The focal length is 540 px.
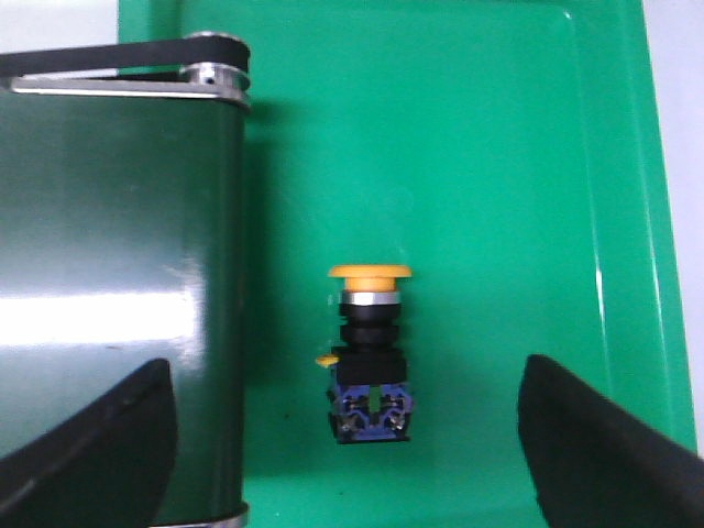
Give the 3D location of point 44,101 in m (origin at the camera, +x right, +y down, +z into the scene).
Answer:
(-0.108, -0.053, 0.195)

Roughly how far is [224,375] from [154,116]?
99 millimetres

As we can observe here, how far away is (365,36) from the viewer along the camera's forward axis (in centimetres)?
29.7

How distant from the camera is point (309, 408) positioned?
0.261 m

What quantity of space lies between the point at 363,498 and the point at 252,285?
0.114 m

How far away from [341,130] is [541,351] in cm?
15.7

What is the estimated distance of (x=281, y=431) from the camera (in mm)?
256

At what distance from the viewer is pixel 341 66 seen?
291 millimetres

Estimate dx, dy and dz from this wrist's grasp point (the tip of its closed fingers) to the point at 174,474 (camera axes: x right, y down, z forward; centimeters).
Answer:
(-3.5, 0.9, -1.7)

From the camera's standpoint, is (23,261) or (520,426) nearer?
(520,426)

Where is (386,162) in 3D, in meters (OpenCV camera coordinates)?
(0.020, -0.047, 0.288)

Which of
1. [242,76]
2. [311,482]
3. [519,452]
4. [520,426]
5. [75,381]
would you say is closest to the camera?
[520,426]

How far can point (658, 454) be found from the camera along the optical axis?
0.229 ft

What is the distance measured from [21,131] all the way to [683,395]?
312mm

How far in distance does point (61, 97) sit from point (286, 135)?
4.30 inches

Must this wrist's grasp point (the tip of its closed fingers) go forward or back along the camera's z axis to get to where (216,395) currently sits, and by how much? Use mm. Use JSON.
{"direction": "forward", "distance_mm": 75}

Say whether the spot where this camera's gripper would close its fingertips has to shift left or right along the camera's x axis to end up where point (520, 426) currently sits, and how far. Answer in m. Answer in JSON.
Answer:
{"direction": "right", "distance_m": 0.032}

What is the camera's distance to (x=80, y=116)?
0.196 meters

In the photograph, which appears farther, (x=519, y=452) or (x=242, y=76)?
(x=519, y=452)

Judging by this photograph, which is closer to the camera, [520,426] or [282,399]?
[520,426]

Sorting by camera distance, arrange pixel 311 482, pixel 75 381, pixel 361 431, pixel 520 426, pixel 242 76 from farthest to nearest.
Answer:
1. pixel 311 482
2. pixel 361 431
3. pixel 242 76
4. pixel 75 381
5. pixel 520 426

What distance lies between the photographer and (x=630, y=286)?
28.5 centimetres

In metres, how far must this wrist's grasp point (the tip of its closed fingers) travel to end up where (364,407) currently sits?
0.127

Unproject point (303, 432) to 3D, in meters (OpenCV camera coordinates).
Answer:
(-0.021, 0.086, 0.259)

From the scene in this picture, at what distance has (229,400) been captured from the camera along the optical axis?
0.636 feet

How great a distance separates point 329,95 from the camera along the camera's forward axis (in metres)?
0.287

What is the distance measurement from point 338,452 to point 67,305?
0.141 metres
